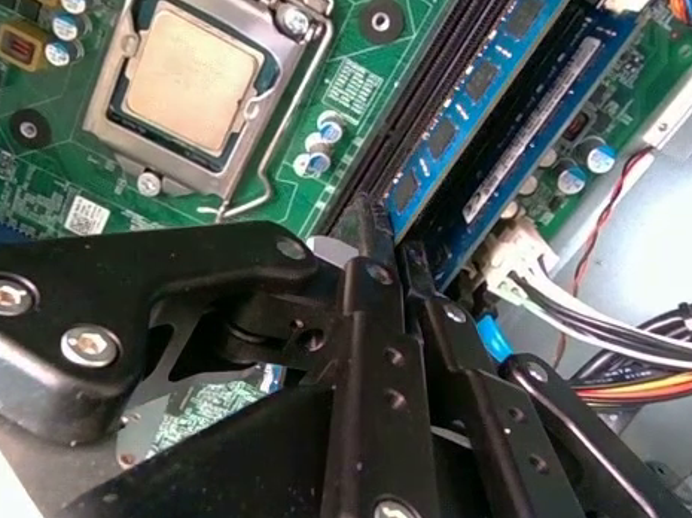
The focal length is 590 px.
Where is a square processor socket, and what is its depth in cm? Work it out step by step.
Position in the image: (191, 73)
Edges: (136, 54), (244, 105)
Size in the image = √((244 - 136)² + (105 - 54)²) = 119 px
Real size ≈ 3.1 cm
Distance from the camera = focal length · real size / size in the image = 590 · 3.1 / 119 = 15.4 cm
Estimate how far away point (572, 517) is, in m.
0.080
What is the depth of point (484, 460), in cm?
9.0
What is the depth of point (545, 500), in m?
0.080
